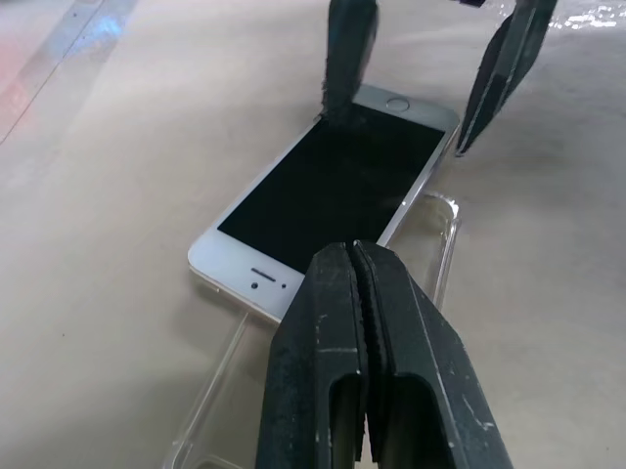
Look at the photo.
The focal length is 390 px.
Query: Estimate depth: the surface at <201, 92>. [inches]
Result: The range from the camera to the surface at <201, 92> is 8.1 inches.
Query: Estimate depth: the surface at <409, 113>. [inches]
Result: The range from the camera to the surface at <409, 113> is 6.4 inches.
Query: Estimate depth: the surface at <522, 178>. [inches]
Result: The range from the camera to the surface at <522, 178> is 5.9 inches.
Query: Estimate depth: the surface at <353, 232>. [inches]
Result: The range from the camera to the surface at <353, 232> is 5.0 inches.
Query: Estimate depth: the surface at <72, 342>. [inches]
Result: The range from the camera to the surface at <72, 342> is 4.6 inches.
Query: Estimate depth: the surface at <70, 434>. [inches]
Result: The range from the camera to the surface at <70, 434> is 3.9 inches.
